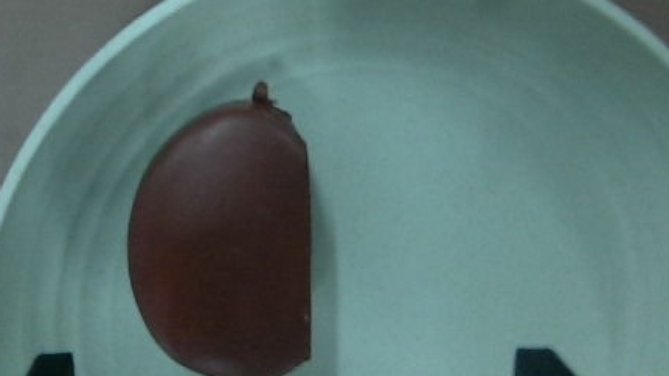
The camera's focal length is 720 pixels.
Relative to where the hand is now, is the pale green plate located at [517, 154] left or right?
right

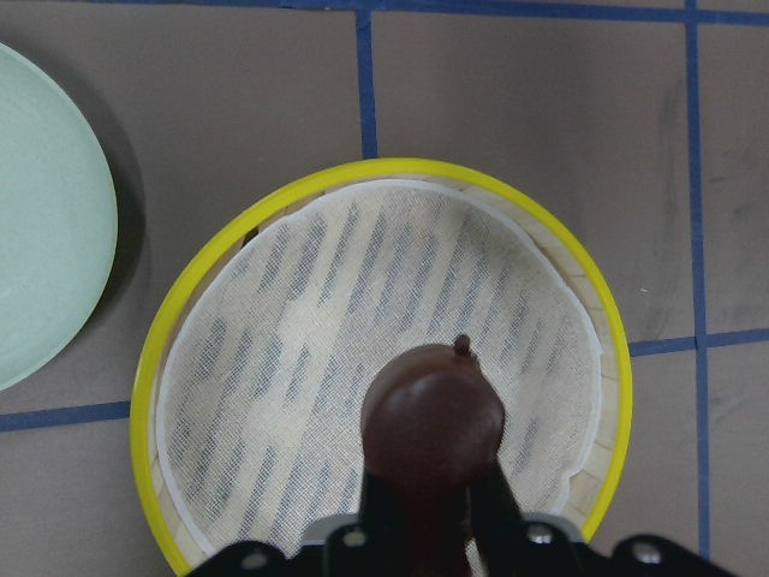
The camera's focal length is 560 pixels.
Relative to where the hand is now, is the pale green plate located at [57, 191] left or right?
left

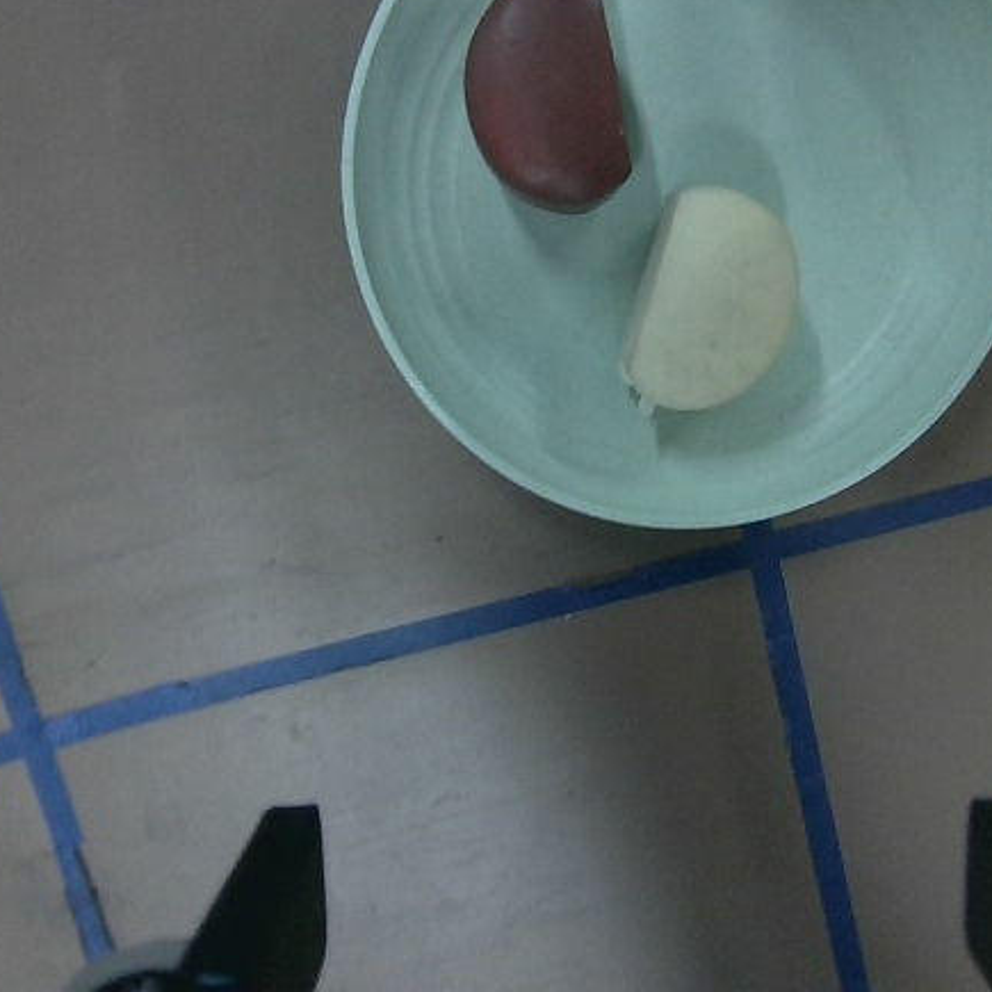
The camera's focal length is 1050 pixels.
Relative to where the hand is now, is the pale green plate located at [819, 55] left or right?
right

